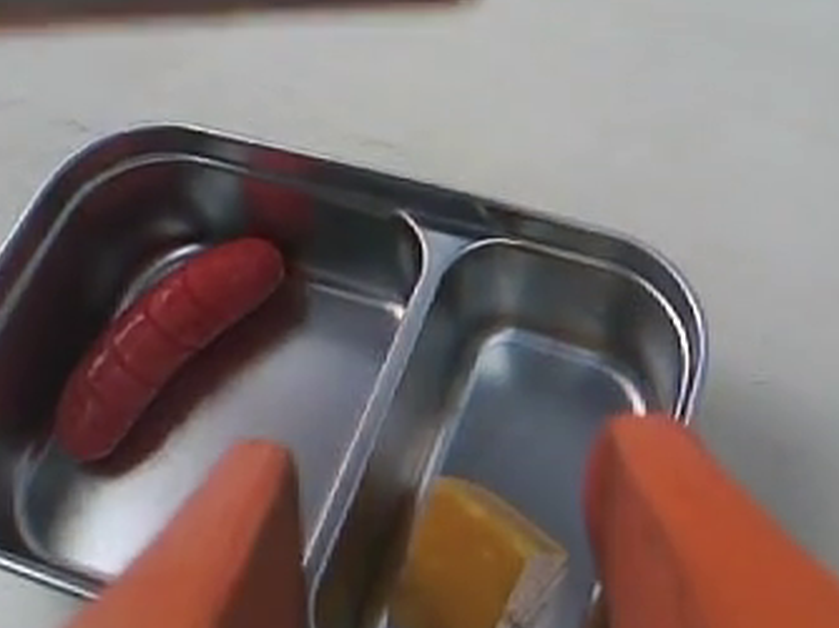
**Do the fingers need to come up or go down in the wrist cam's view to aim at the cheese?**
down

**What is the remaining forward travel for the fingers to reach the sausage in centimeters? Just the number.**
29.1

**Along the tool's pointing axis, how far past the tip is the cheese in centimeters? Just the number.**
18.9

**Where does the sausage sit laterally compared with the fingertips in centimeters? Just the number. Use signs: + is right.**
-7.3

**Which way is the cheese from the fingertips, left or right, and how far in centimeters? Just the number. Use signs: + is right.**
+1.1

